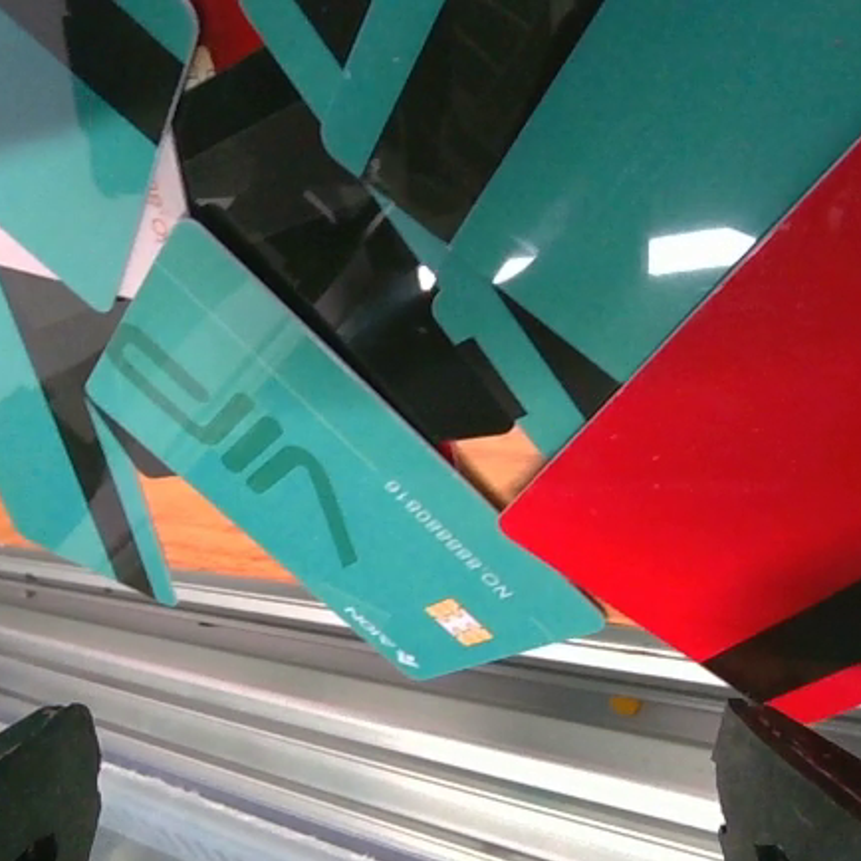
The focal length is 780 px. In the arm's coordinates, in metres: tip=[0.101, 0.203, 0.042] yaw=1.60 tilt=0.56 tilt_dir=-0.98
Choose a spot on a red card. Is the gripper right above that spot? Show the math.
Red card: pixel (800, 496)
Going straight down, the gripper lands at: (516, 556)
Error right in the image ≈ 0.032 m
Error up in the image ≈ 0.028 m
Image right, in the arm's axes = (cos(yaw), sin(yaw)) = (cos(1.60), sin(1.60)) = (-0.029, 1.000)
Image up, in the arm's axes = (-sin(yaw), cos(yaw)) = (-1.000, -0.029)
Move = error right * image right + error up * image up = 0.032 * (-0.029, 1.000) + 0.028 * (-1.000, -0.029) = (-0.029, 0.031) m
Target = tip + move = (0.101, 0.203) + (-0.029, 0.031) = (0.072, 0.234) m
Length of the move = sqrt((-0.029)^2 + 0.031^2) = 0.042 m
Lined up (within 0.02 m)? 0.042 >= 0.02, so no
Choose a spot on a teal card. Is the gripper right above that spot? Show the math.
Teal card: pixel (211, 375)
Going straight down, the gripper lands at: (516, 556)
Error right in the image ≈ -0.054 m
Error up in the image ≈ 0.017 m
Image right, in the arm's axes = (cos(yaw), sin(yaw)) = (cos(1.60), sin(1.60)) = (-0.029, 1.000)
Image up, in the arm's axes = (-sin(yaw), cos(yaw)) = (-1.000, -0.029)
Move = error right * image right + error up * image up = -0.054 * (-0.029, 1.000) + 0.017 * (-1.000, -0.029) = (-0.015, -0.054) m
Target = tip + move = (0.101, 0.203) + (-0.015, -0.054) = (0.086, 0.149) m
Length of the move = sqrt((-0.015)^2 + (-0.054)^2) = 0.056 m
Lined up (within 0.02 m)? 0.056 >= 0.02, so no
